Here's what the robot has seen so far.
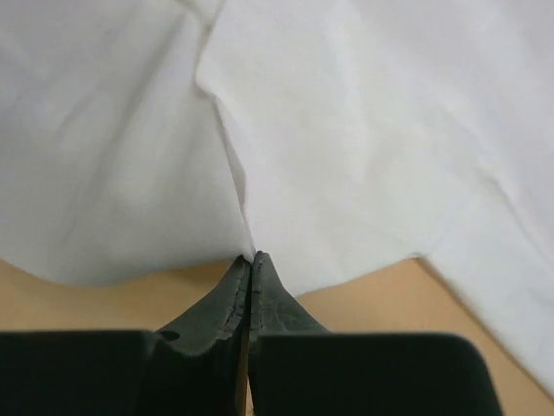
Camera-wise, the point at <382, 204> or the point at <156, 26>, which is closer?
point at <156, 26>

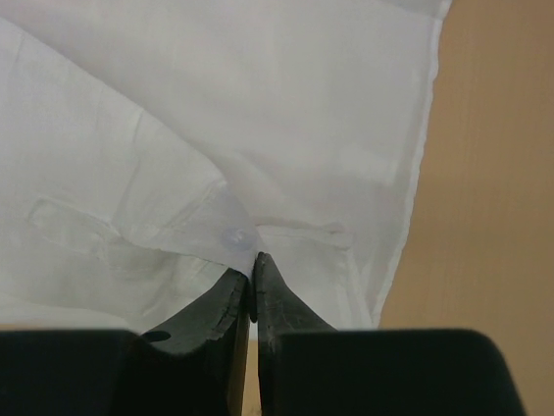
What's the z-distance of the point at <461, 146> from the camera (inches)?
11.8

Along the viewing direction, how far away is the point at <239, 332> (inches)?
3.3

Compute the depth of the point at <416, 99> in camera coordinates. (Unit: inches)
11.3

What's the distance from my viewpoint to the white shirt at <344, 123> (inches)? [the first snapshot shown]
8.8

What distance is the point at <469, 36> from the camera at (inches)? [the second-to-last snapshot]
9.6

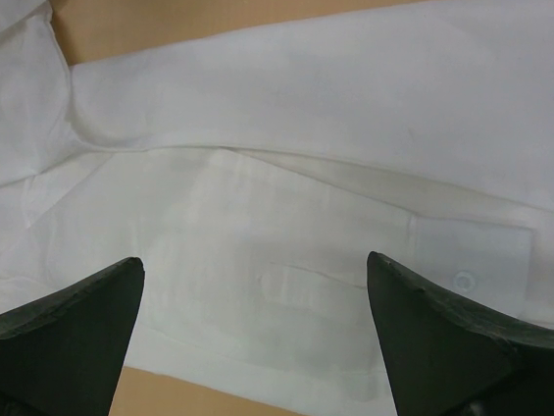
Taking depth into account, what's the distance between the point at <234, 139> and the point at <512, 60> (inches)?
6.6

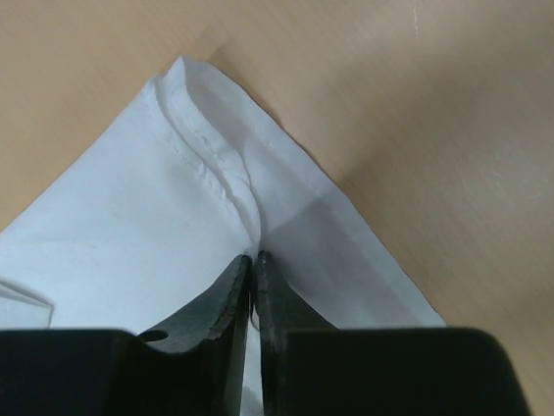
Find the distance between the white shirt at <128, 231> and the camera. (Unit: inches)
6.3

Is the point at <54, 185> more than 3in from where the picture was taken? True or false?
true

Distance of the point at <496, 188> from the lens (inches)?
4.9

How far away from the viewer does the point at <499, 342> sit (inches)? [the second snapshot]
12.9

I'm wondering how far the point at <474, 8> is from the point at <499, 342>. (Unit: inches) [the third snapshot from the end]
10.6

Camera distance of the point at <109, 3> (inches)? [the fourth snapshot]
5.5

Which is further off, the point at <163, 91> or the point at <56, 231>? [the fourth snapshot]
point at <56, 231>

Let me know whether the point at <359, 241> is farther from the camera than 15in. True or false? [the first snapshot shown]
false

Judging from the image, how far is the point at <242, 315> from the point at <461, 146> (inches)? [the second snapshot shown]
10.6

